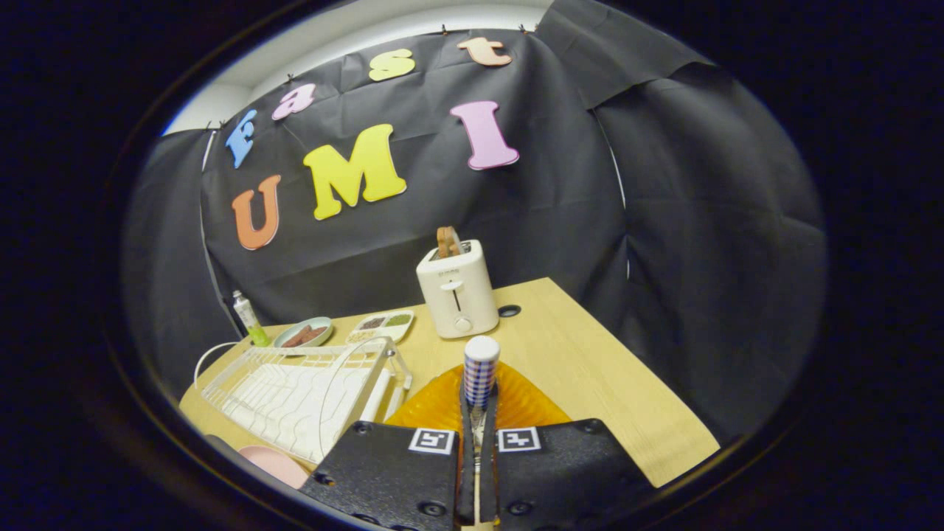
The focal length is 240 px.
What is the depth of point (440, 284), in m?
0.393
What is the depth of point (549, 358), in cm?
31.2
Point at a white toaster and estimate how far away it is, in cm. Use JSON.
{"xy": [453, 277], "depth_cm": 39.0}
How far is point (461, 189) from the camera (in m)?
0.679
